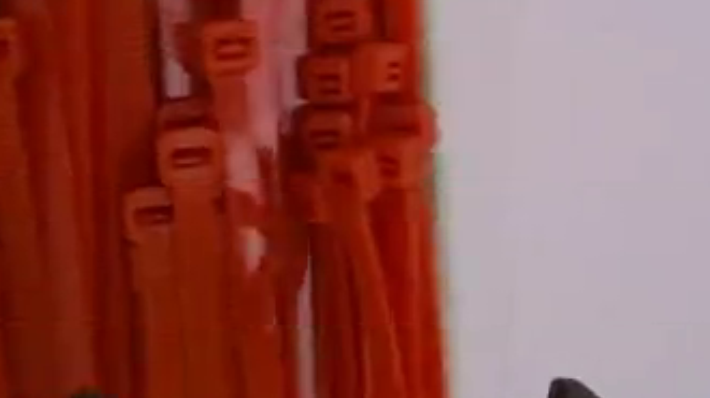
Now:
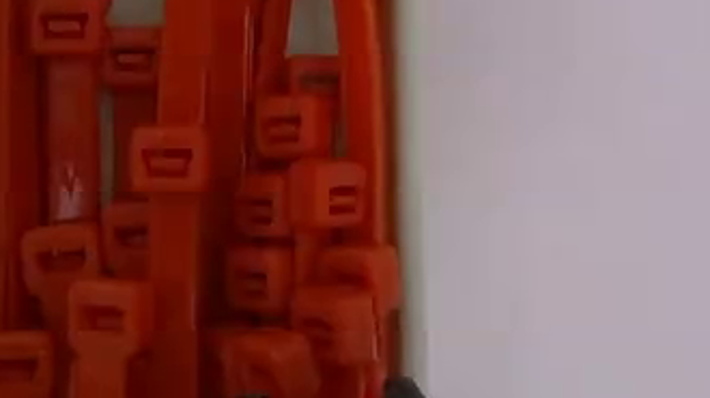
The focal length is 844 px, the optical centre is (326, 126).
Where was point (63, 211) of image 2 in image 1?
[177, 93]
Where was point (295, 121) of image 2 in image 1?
[351, 15]
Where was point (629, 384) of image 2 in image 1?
[582, 201]
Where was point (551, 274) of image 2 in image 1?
[525, 123]
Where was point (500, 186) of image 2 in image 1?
[486, 58]
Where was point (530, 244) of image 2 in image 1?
[509, 101]
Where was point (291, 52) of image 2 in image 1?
out of view
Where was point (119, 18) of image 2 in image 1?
out of view
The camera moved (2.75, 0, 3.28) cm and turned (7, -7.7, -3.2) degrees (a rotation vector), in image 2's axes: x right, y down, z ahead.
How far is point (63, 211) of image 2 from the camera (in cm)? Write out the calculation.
Match in image 1: (177, 93)
Lens distortion: small
Without the rotation = (177, 93) rotated by (-7, 7.7, 3.2) degrees = (291, 191)
Parallax in x = 291 - 63 = 228 px
Pixels from centre = 291 - 326 = -35 px
Depth = (focal length * move right - pixels from centre * move ahead) / parallax = (844 * 2.75 - (-35) * 3.28) / 228 = (2321 - (-114.8)) / 228 = 2435.8 / 228 = 10.7 cm
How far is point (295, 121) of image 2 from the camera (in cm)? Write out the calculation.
Match in image 1: (351, 15)
Lens distortion: small
Without the rotation = (351, 15) rotated by (-7, 7.7, 3.2) degrees = (468, 123)
Parallax in x = 468 - 295 = 173 px
Pixels from centre = 468 - 326 = 142 px
Depth = (focal length * move right - pixels from centre * move ahead) / parallax = (844 * 2.75 - 142 * 3.28) / 173 = (2321 - 465.76) / 173 = 1855.24 / 173 = 10.7 cm
